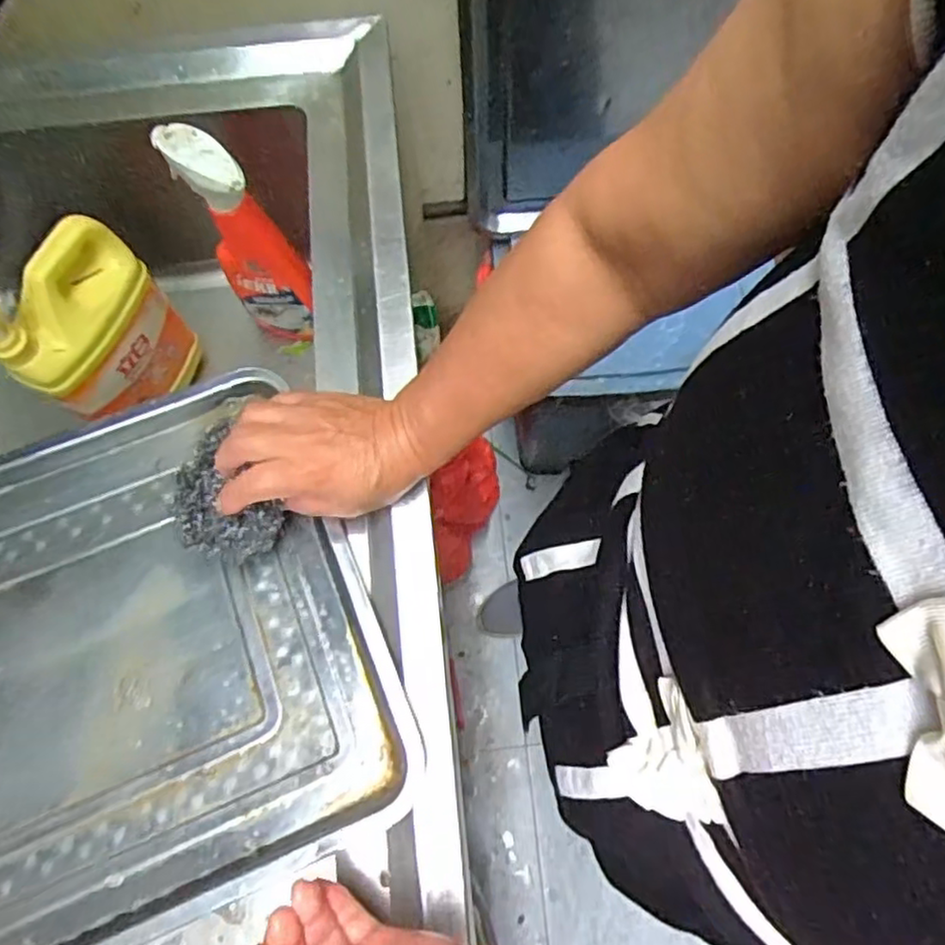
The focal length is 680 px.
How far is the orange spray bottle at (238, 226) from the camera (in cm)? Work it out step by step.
Edge pixels: (161, 124), (310, 340)
True size ≈ 24.1 cm
Apparent size = √((310 − 161)² + (340 − 124)²) = 262 px
Distance = focal length × true size ÷ apparent size = 680 × 24.1 ÷ 262 = 62.5 cm
